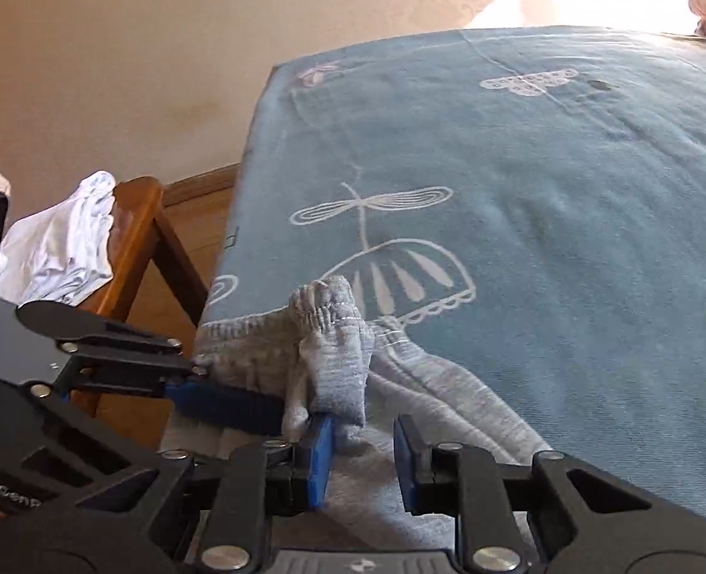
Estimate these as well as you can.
Question: Distance to the spot at pixel 274,49 exceeds distance to the wooden chair at 138,229 by how much? A rough figure will do. Write numbers in words.
Answer: seventy-one centimetres

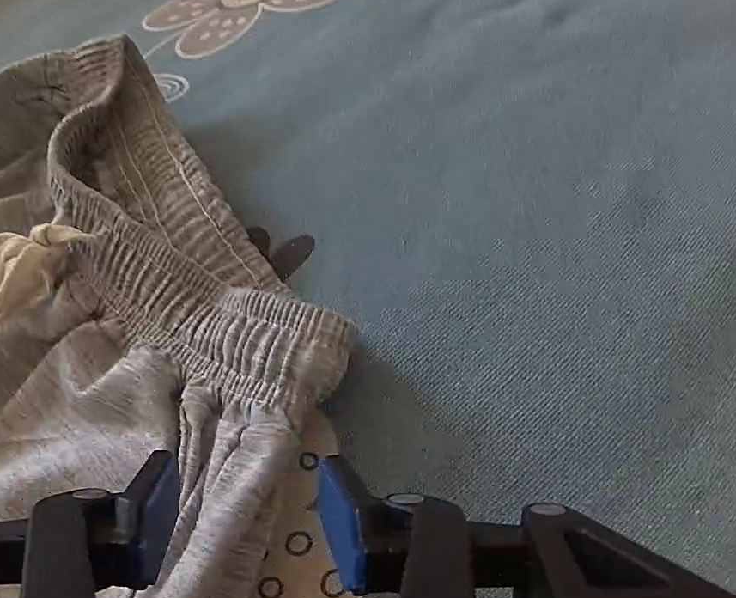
Question: Distance to the knotted white drawstring at 3,271 exceeds distance to the spot at pixel 699,416 by how much? A rough figure will do. Write numbers in words.
Answer: five centimetres

